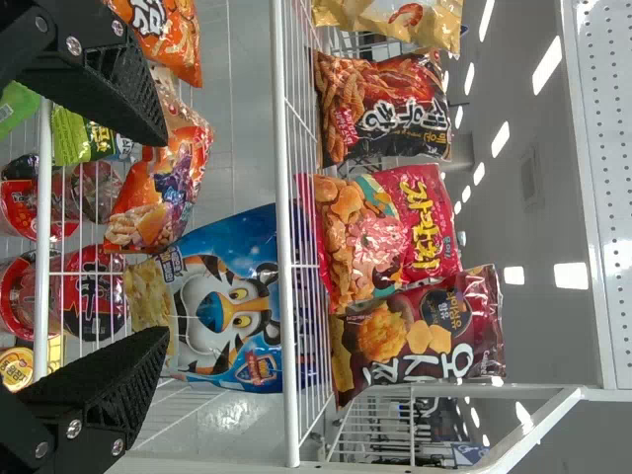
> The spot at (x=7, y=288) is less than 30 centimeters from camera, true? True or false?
false
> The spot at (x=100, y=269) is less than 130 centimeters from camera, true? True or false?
true
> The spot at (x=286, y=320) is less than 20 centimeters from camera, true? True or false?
false
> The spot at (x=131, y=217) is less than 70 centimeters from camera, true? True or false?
true
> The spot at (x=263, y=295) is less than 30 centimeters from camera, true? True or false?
false
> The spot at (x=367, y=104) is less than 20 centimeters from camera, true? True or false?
false
